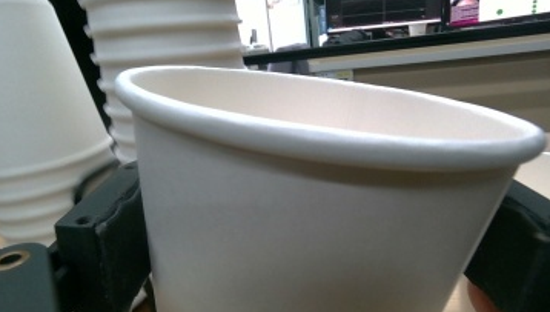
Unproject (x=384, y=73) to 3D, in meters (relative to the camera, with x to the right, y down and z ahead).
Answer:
(0.496, -0.376, 1.511)

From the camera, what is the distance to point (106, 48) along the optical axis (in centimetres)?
16.7

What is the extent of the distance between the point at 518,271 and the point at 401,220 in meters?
0.038

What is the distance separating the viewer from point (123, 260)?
0.065 metres

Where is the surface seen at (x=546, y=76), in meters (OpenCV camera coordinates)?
(1.130, -0.333, 1.388)

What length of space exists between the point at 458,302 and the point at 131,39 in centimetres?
27.4

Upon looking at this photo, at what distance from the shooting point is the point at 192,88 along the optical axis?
93 millimetres

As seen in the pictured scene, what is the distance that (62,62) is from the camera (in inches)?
8.40

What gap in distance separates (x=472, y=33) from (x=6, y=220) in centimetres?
125.8

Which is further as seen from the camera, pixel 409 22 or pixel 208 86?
pixel 409 22

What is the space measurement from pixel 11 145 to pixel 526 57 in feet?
5.684

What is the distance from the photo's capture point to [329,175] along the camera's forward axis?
0.137ft

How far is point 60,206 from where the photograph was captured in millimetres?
211

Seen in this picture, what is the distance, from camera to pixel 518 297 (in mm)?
64

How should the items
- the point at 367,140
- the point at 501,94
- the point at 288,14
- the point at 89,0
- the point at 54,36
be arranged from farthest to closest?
the point at 288,14, the point at 501,94, the point at 54,36, the point at 89,0, the point at 367,140

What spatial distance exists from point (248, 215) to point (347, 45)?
121.4cm

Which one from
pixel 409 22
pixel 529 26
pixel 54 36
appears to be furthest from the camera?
pixel 409 22

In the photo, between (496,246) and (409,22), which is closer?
(496,246)

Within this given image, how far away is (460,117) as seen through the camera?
87 millimetres

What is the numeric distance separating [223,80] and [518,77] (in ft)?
5.603

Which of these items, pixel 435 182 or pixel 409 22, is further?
pixel 409 22

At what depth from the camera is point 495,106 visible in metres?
1.472

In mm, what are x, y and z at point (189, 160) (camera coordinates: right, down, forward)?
(-13, 1, 49)
